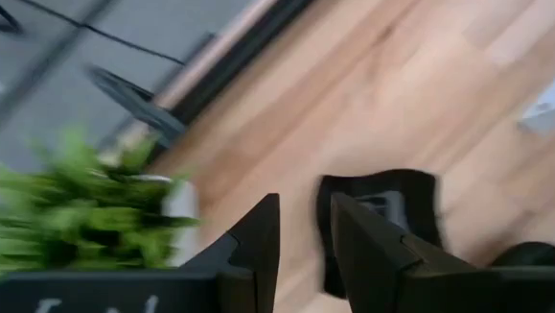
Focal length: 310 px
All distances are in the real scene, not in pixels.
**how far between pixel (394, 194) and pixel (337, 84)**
102 millimetres

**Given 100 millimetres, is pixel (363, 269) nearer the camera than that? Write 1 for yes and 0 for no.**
1

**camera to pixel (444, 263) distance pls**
60 millimetres

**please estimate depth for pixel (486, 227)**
235 millimetres

